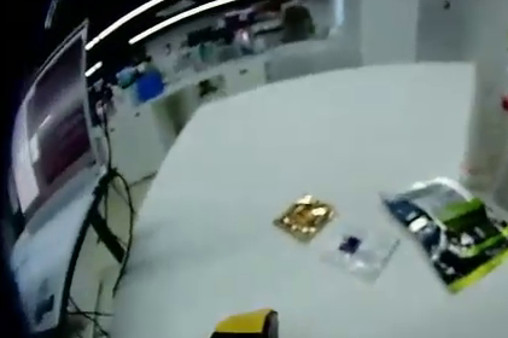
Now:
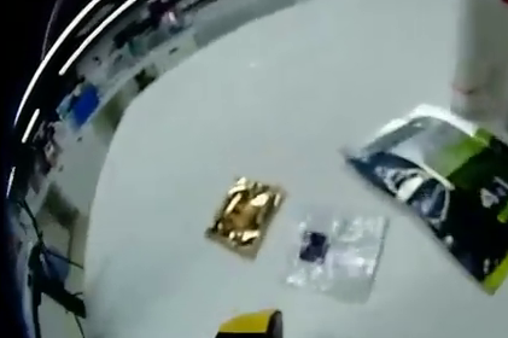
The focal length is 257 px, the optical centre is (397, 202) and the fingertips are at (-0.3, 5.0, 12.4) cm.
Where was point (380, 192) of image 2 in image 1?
[399, 223]
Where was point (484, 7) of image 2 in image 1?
[487, 113]
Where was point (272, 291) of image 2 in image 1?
[313, 267]
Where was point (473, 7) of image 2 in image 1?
[478, 113]
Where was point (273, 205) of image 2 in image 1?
[327, 217]
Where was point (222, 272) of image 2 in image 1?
[280, 250]
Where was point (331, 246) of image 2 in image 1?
[360, 246]
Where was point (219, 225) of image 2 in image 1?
[285, 219]
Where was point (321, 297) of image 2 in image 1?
[346, 275]
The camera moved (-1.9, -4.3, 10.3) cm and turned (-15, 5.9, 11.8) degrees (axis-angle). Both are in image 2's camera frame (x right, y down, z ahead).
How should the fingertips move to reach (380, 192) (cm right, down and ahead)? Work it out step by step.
In image 1: (399, 223)
Lens distortion: small
Corrected for the turn = (399, 223) rotated by (15, -5.9, -11.8) degrees = (370, 157)
Disparity in y = 157 - 192 = -35 px
Pixels from centre = 157 - 202 = -45 px
Depth = (focal length · move down - pixels from centre · move ahead) / disparity = (257 · (-4.3) - (-45) · 10.3) / (-35) = (-1105.1 - (-463.5)) / (-35) = -641.6 / (-35) = 18.3 cm
Right of the camera = (x - centre x) · depth / focal length = (380 - 397) · 18.3 / 257 = -1.2 cm
Down from the camera = (y - centre y) · depth / focal length = (192 - 202) · 18.3 / 257 = -0.7 cm
Offset = (right, down, depth) - fingertips = (-1.2, -0.7, 18.3) - (-0.3, 5.0, 12.4) = (-0.9, -5.7, 5.9) cm
Between the fingers? no
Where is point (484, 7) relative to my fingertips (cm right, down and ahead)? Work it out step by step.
In image 1: (487, 113)
Lens distortion: too large to triangulate
Depth by eye ≈ 14.7 cm
Right of the camera ≈ 6.7 cm
Down from the camera ≈ -15.0 cm
Offset = (right, down, depth) - fingertips = (6.7, -15.0, 14.7) - (-0.3, 5.0, 12.4) = (7.0, -20.0, 2.3) cm
Between the fingers? no
